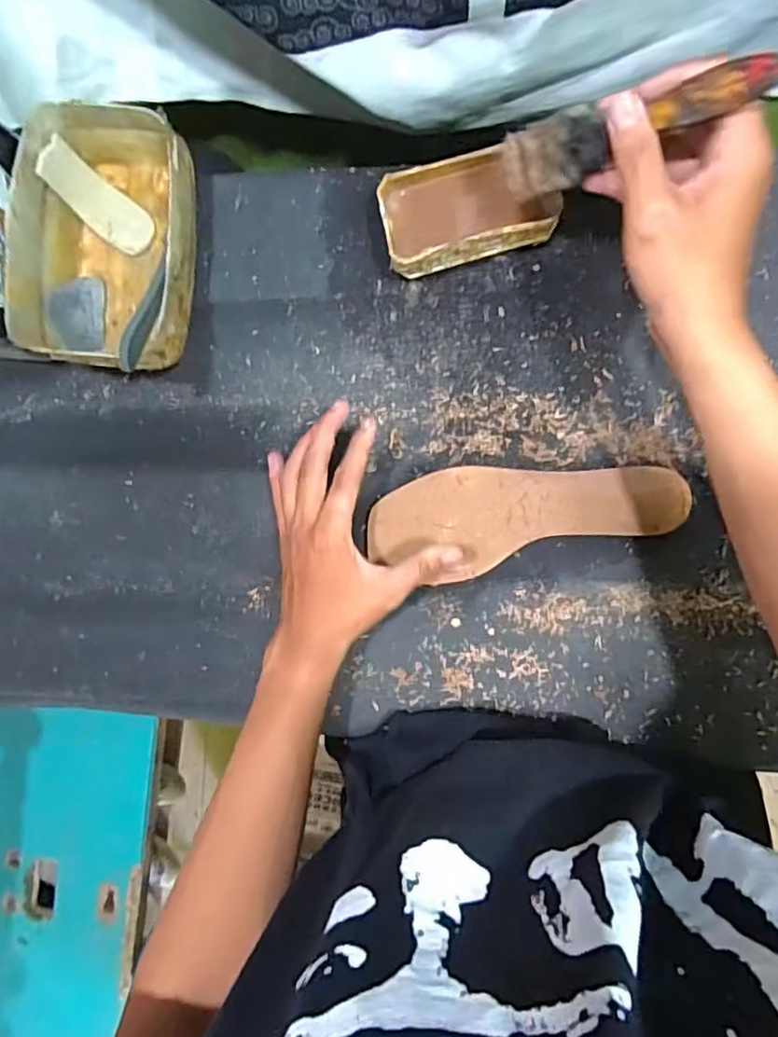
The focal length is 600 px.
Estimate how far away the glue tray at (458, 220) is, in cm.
44.8
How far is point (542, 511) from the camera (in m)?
0.460
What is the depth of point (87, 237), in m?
0.424
